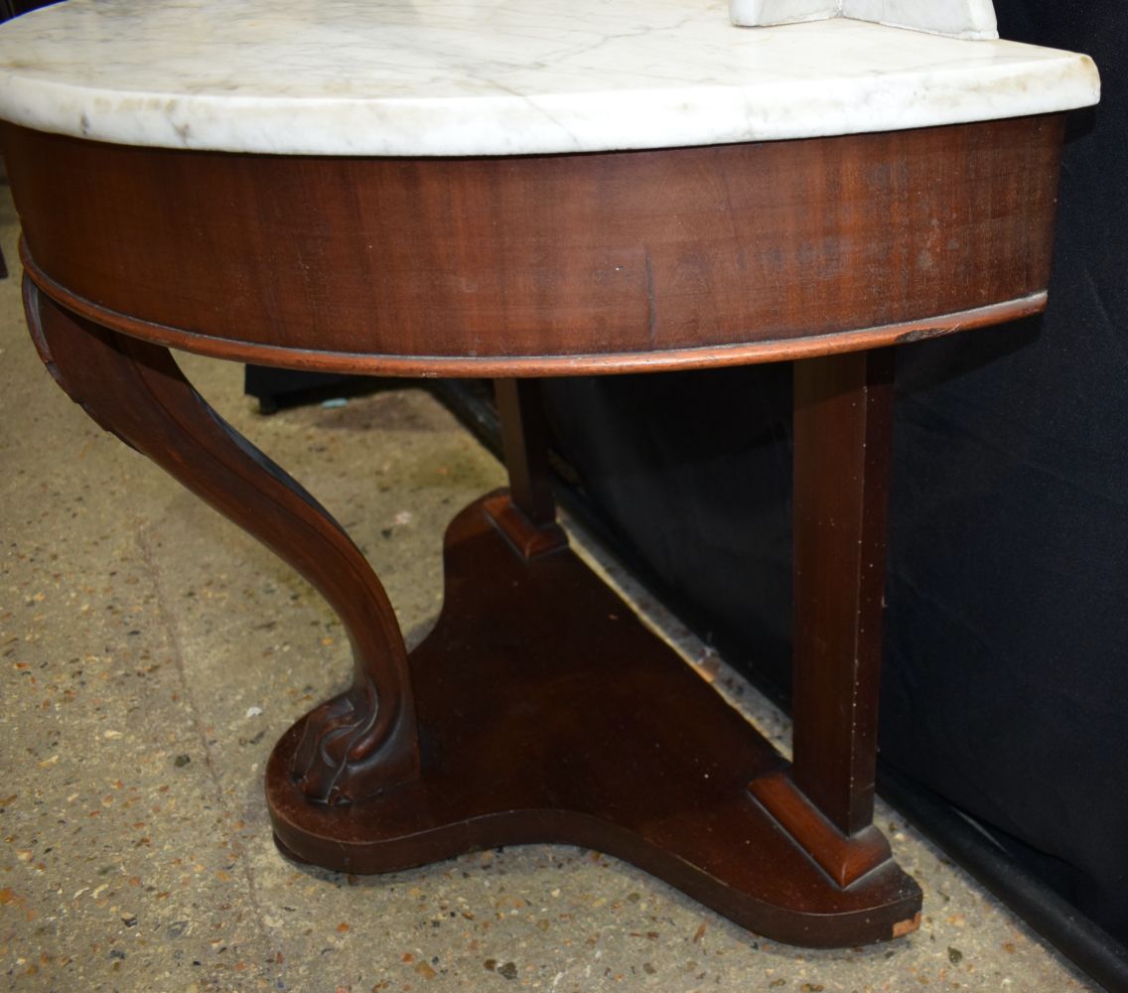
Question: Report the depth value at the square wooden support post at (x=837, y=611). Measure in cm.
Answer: 146.4 cm, roughly.

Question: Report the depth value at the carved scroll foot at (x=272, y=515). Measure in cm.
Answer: 151.3 cm, roughly.

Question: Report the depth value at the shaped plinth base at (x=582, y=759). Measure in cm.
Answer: 168.5 cm, roughly.

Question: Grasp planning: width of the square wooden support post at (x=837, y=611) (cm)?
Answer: Best guess: 6.6 cm.

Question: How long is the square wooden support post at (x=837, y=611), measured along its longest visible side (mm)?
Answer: It's 424 mm long.

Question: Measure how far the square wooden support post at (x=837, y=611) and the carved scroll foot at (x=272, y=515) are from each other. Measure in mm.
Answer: Estimated: 477 mm.

